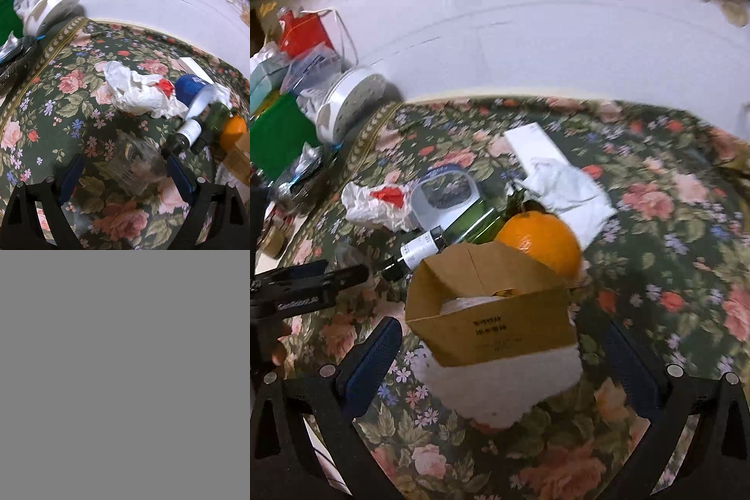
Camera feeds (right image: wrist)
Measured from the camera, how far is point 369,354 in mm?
77

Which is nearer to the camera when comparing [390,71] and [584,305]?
[584,305]

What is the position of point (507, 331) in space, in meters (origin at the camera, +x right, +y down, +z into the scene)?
(0.004, 0.040, 0.110)

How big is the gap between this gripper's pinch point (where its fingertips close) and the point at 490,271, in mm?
35

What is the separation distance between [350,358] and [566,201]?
204 millimetres

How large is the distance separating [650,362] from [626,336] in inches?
0.77

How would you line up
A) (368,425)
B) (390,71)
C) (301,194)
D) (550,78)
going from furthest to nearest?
(390,71) → (301,194) → (550,78) → (368,425)

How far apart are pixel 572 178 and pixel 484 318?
171mm

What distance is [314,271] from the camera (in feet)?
0.685

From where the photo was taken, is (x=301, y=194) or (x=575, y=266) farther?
(x=301, y=194)

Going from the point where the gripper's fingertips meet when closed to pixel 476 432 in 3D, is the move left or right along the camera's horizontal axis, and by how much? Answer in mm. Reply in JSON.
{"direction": "left", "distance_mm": 20}

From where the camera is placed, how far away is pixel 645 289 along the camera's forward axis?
0.561ft

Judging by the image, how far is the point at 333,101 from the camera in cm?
28.6

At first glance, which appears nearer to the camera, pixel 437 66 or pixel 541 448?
pixel 541 448

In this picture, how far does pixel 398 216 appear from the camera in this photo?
0.233 metres

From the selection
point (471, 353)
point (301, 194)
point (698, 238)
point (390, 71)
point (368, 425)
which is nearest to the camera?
point (471, 353)

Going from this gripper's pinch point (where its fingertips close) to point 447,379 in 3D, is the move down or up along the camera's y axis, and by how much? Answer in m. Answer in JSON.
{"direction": "down", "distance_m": 0.067}

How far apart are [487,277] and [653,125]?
1.039 feet

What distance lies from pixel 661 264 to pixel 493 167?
226 millimetres

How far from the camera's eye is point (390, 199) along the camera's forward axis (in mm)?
226

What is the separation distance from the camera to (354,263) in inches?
8.06

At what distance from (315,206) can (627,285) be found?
532 mm

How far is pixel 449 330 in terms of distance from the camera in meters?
0.109

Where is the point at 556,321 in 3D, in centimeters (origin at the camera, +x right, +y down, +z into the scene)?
(2.8, 3.5, 10.8)

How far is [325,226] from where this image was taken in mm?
317

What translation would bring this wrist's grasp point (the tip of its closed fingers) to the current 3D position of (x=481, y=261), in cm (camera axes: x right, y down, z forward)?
(-1.3, -3.1, 2.2)

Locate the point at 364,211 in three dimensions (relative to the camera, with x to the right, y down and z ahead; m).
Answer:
(-0.143, -0.041, 0.218)
